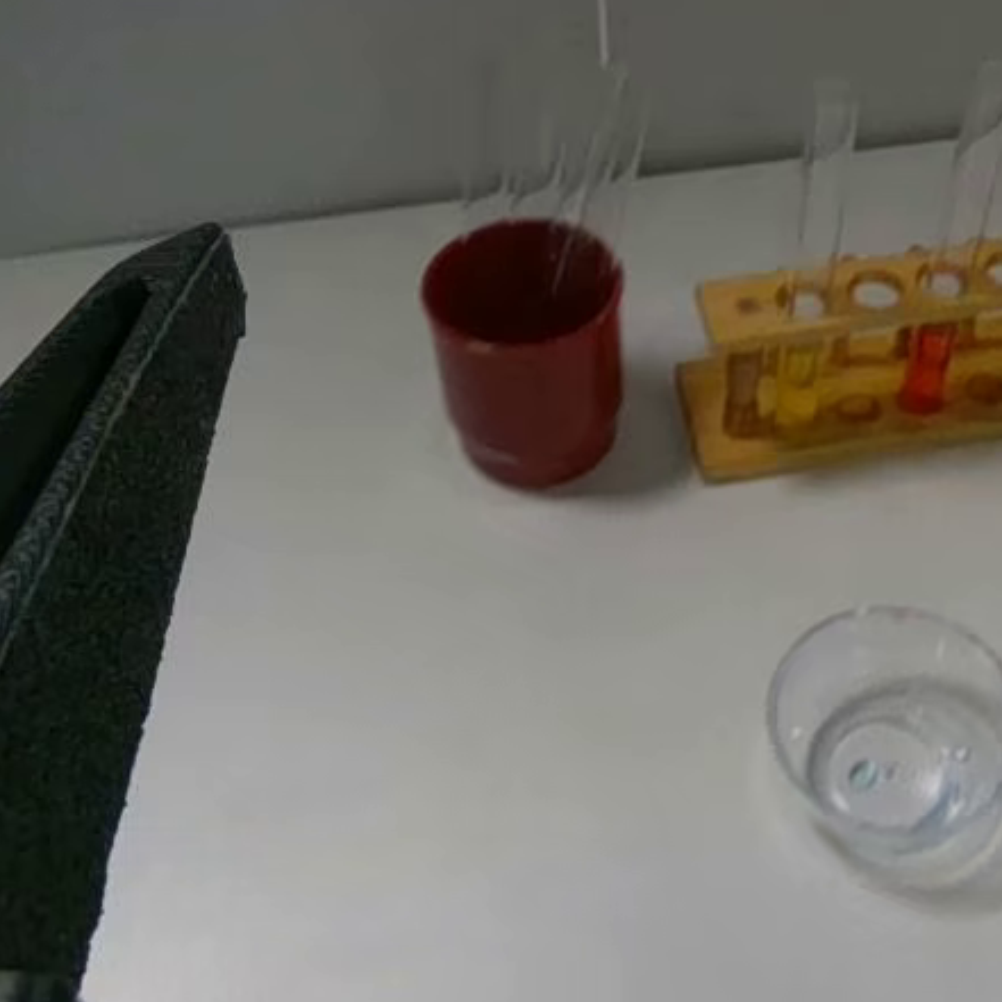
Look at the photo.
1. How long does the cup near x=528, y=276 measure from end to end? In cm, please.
11.2
